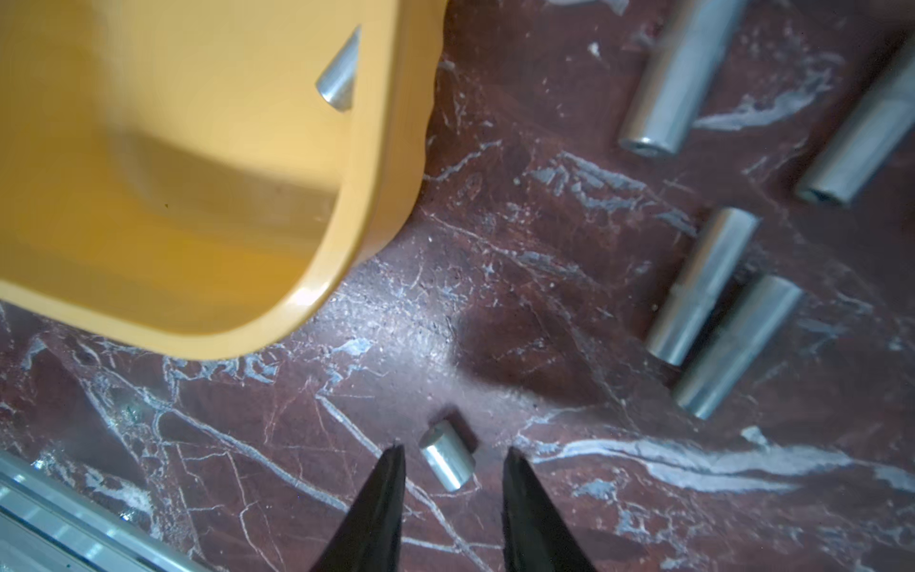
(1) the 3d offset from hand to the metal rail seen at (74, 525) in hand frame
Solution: 25.1 cm left, 14.3 cm down and 5.9 cm forward.
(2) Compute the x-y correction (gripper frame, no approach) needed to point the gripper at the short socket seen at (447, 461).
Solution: 0.2 cm left and 3.2 cm down.
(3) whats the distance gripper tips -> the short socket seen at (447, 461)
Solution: 4.1 cm.
